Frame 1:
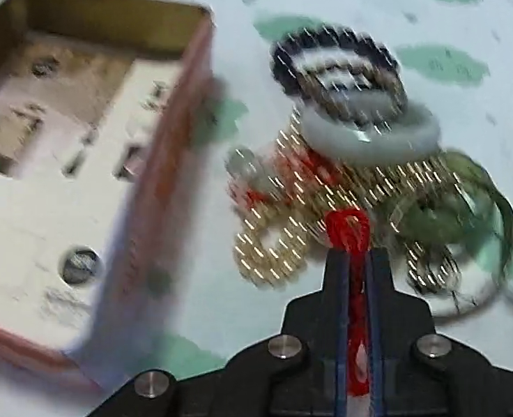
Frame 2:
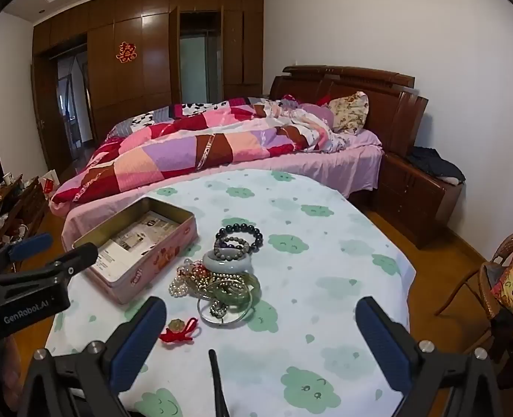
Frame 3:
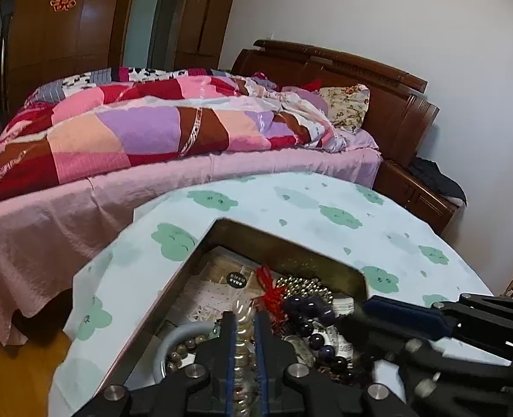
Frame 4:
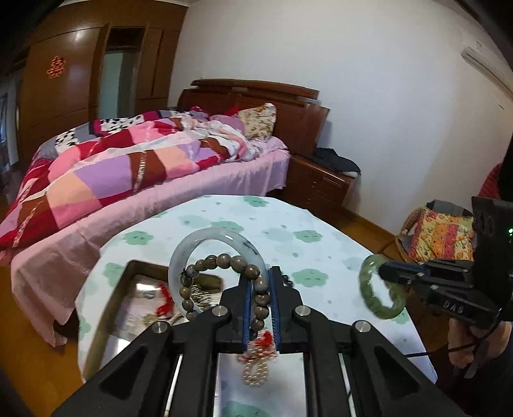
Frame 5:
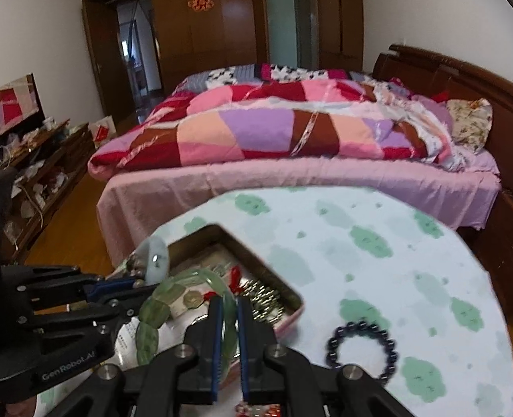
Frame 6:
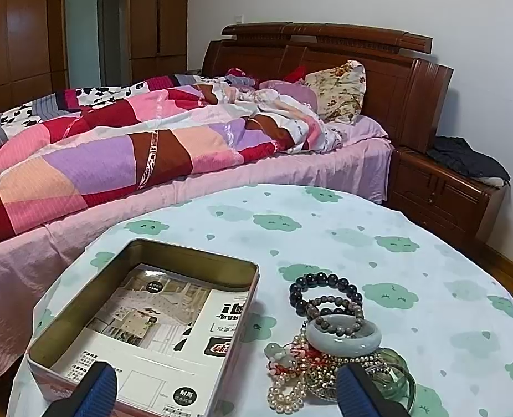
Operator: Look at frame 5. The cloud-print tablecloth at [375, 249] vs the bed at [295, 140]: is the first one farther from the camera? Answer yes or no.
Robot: No
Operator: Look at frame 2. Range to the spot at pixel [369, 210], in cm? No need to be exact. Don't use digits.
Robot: One hundred fifty-six centimetres
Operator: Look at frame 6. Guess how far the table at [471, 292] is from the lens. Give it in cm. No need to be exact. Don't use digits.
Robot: Thirty-eight centimetres
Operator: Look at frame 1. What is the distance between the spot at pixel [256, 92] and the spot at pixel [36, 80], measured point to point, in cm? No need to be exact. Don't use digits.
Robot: Fourteen centimetres
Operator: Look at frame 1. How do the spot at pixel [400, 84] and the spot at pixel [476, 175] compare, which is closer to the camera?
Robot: The spot at pixel [476, 175]
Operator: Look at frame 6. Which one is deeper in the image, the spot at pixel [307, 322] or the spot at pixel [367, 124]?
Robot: The spot at pixel [367, 124]
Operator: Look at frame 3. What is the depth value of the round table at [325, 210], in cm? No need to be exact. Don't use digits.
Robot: Thirty-eight centimetres
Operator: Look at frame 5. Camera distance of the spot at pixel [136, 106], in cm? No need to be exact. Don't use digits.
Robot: Three hundred fifty-nine centimetres
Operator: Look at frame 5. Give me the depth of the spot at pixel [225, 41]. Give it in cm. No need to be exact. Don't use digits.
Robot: Two hundred fifty-two centimetres
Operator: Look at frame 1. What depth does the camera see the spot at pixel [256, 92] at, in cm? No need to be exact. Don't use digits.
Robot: Twenty-five centimetres
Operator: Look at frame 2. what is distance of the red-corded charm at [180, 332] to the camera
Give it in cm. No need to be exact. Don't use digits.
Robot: Twenty-four centimetres
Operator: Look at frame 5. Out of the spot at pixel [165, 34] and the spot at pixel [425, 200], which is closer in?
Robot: The spot at pixel [425, 200]
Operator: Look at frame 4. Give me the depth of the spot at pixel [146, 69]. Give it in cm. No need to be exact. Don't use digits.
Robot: One hundred ninety-eight centimetres
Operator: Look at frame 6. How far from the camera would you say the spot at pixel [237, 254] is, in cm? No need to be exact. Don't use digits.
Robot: Forty-three centimetres
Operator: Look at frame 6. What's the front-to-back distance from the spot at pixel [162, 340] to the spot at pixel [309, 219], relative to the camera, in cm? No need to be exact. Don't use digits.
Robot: Twenty-three centimetres
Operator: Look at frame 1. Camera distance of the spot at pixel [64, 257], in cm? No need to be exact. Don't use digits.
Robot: Seventeen centimetres
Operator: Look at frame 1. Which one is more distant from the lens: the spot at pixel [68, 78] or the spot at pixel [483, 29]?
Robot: The spot at pixel [483, 29]
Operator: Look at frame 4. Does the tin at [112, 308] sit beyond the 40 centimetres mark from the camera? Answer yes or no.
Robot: No
